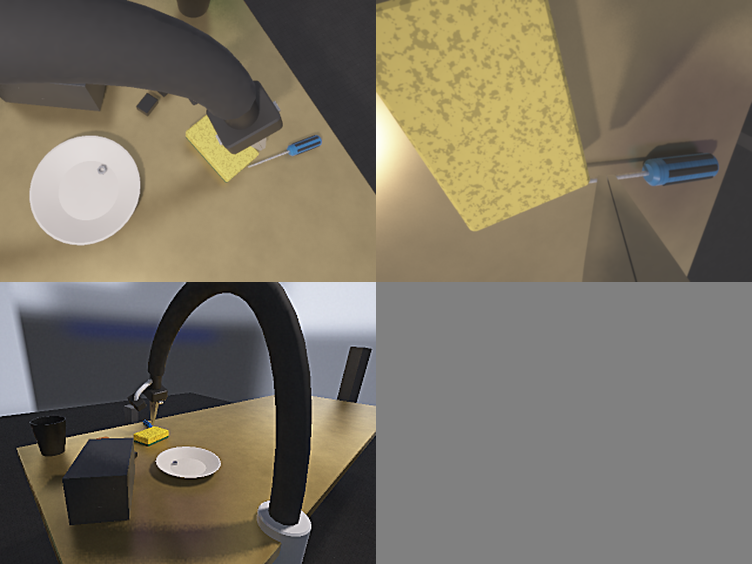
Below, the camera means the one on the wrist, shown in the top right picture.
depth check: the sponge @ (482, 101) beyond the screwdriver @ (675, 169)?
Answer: no
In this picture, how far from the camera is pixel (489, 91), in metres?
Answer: approx. 0.100 m
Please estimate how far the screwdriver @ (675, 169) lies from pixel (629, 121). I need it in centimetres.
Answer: approx. 4.8 cm
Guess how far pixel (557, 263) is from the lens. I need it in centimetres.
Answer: approx. 21.2 cm
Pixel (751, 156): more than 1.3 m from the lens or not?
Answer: yes
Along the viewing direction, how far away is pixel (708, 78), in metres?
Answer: approx. 0.169 m
